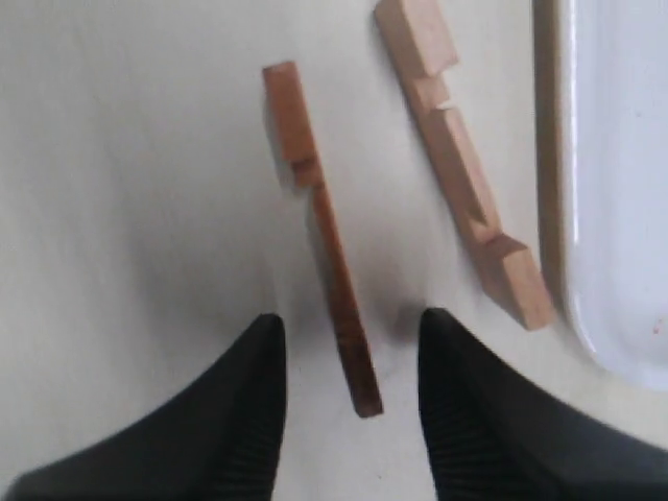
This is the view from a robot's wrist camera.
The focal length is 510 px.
Give me the range from the camera to the point at (525, 141). Answer in mm. No need to be exact. Format: JSON
Answer: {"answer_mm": 124}
Give the 3D distance separating the point at (264, 72) and the point at (34, 205). Answer in mm. No need to be exact. Format: JSON
Answer: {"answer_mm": 59}
distance camera the point at (264, 72)
Answer in mm. No need to be exact. Format: JSON
Answer: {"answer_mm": 112}
Please report the distance between the lens and the point at (109, 330). Answer in mm. No need to be exact. Format: JSON
Answer: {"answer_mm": 124}
Say whether the point at (380, 72) is located less than 150 millimeters from the camera that shot this. Format: JSON
Answer: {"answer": true}
Calculate the distance from the point at (334, 120) to the point at (109, 330). Answer in mm. No need to be exact. Format: JSON
Answer: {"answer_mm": 73}
